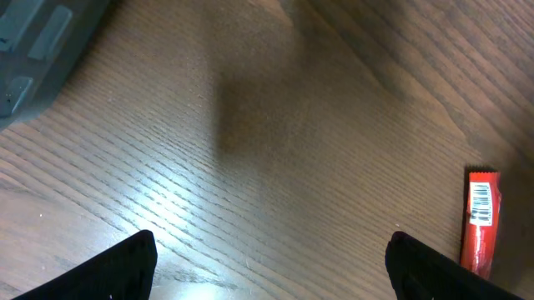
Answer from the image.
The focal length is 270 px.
Please tell me the depth of the red packet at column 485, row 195 as seen from the camera. Answer in a sentence.
It's 8.4 inches away.
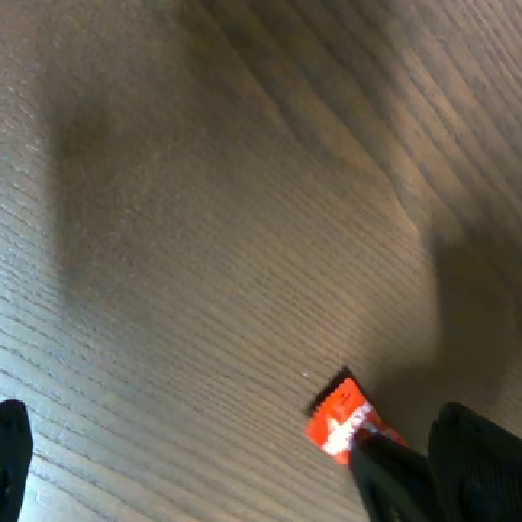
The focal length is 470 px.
Please tell me the depth of the red packet as seen from the camera. Answer in a sentence.
It's 9.1 inches away.
